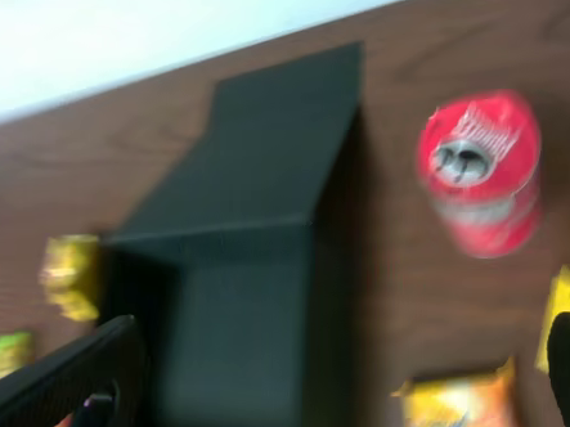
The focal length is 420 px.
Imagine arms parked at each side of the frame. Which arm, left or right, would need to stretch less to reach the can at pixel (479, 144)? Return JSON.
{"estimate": "right"}
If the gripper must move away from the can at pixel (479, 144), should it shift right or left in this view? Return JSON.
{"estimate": "left"}
